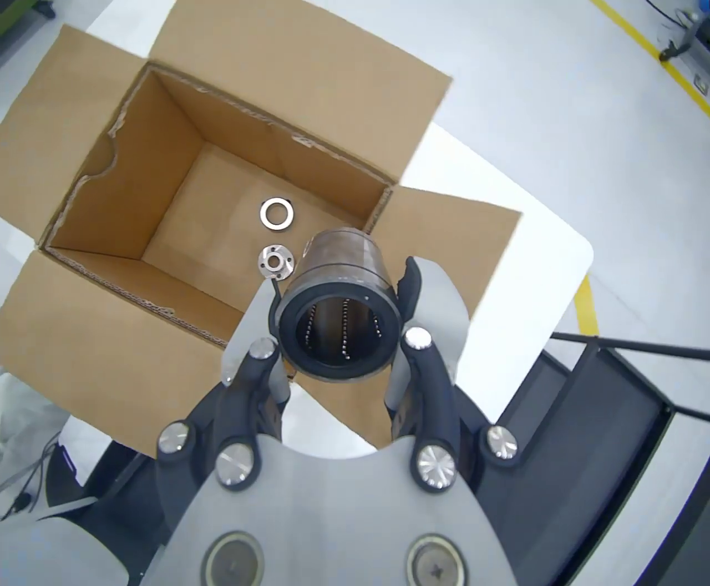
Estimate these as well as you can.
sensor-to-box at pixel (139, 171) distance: 325 mm
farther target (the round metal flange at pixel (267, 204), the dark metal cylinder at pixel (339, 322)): The round metal flange
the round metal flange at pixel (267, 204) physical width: 52 mm
